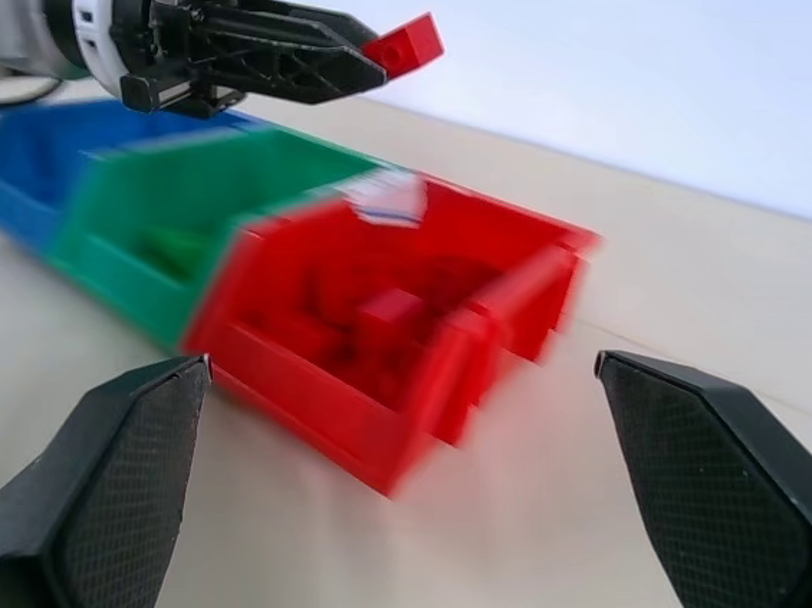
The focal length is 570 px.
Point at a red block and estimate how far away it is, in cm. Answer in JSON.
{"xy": [410, 46], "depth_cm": 19.9}
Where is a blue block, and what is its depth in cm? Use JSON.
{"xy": [30, 171], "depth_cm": 38.5}
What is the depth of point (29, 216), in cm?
32.3
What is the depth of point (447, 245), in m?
0.345
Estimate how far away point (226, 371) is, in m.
0.253
